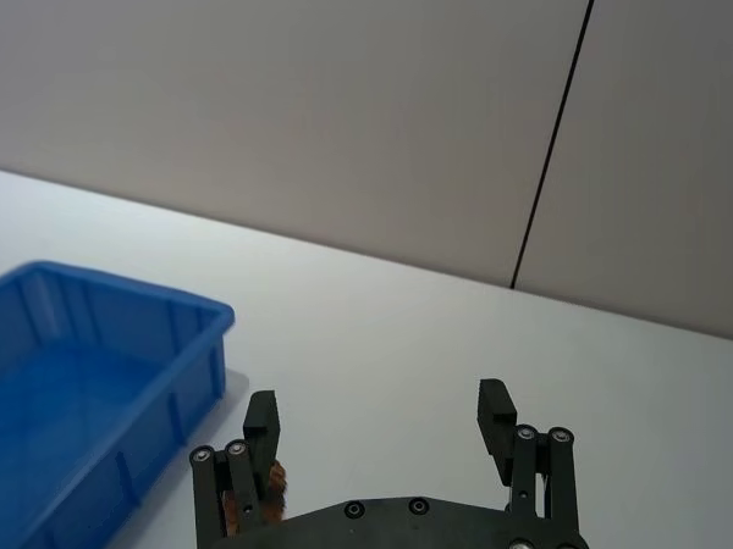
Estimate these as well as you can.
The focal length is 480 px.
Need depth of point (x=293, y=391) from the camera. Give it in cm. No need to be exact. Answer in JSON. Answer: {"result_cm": 38}
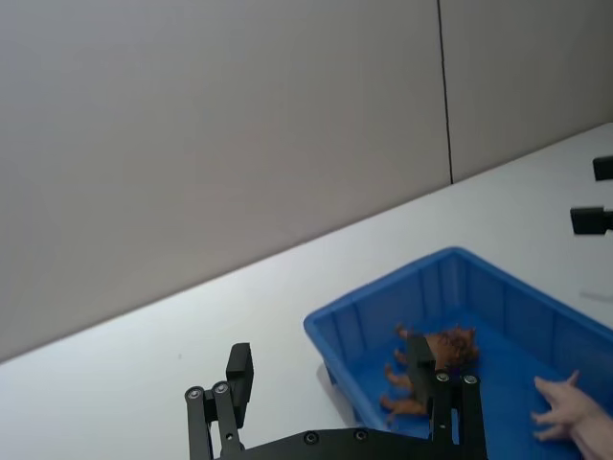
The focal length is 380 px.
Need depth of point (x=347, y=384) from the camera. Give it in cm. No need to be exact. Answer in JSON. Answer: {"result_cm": 27}
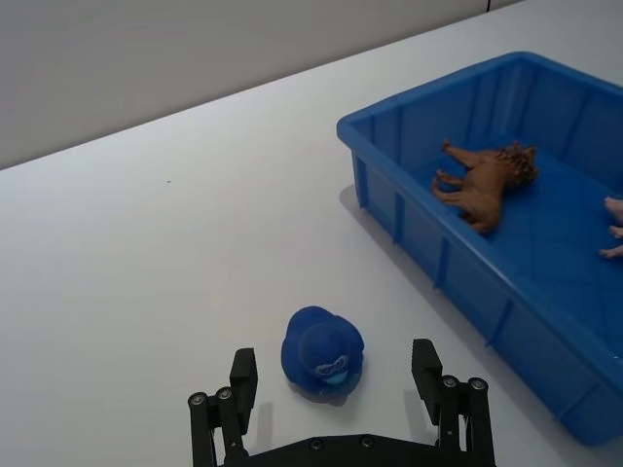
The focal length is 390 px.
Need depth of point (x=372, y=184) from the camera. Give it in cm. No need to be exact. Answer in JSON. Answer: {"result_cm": 28}
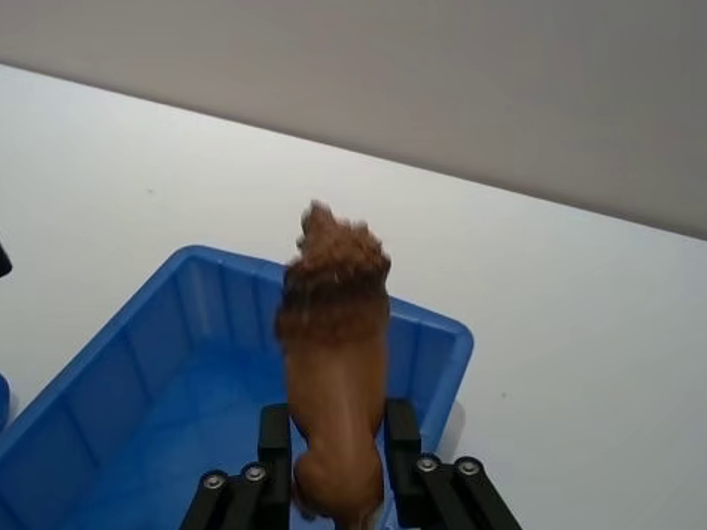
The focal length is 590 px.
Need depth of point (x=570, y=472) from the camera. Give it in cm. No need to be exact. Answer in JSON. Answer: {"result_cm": 33}
